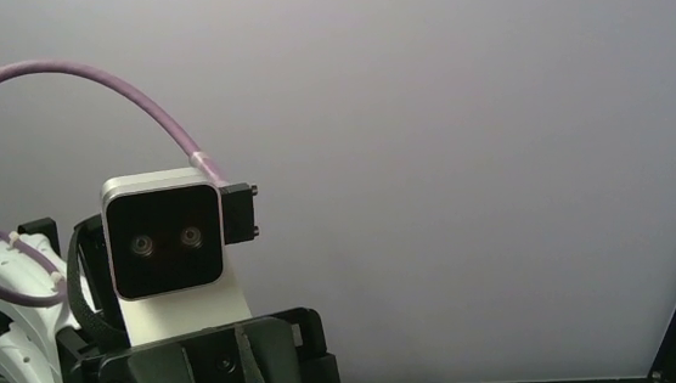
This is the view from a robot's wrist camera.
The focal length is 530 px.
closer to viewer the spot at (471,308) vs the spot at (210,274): the spot at (210,274)
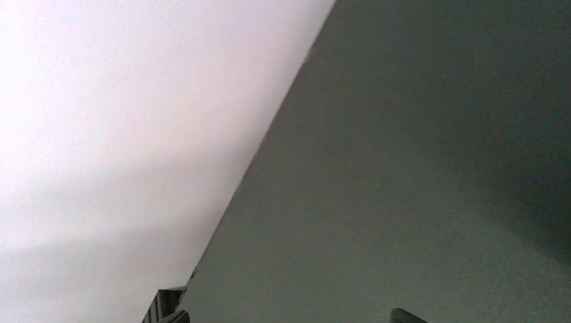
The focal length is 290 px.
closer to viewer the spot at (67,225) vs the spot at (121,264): the spot at (67,225)
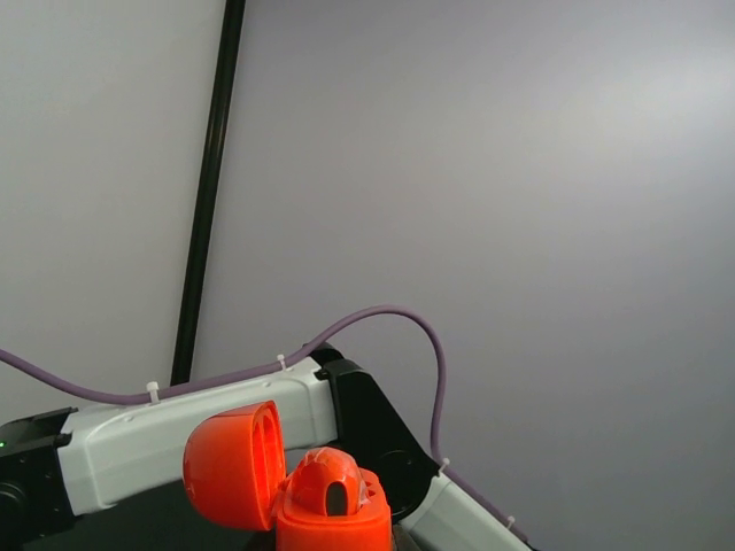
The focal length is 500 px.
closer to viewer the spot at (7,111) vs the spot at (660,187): the spot at (7,111)
